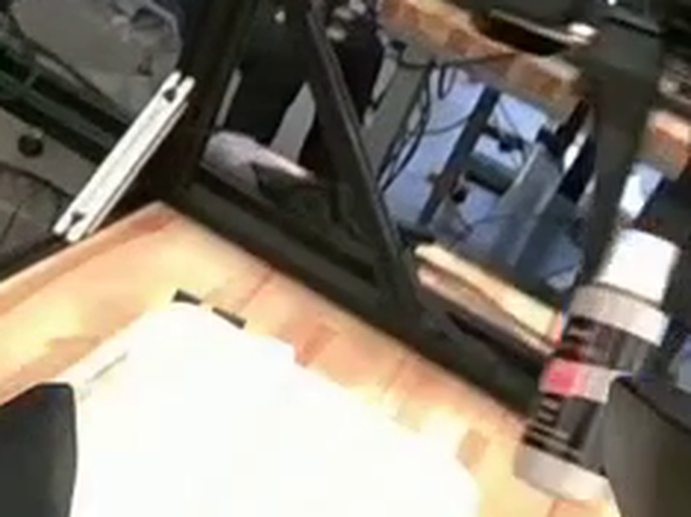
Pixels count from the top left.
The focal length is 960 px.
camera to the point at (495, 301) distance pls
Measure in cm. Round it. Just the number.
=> 83
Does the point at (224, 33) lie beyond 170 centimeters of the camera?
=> no
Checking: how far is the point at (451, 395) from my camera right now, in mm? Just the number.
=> 701
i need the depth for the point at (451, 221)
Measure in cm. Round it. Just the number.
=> 291
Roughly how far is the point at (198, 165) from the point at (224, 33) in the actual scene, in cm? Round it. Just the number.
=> 12
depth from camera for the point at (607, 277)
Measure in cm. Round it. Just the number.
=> 34
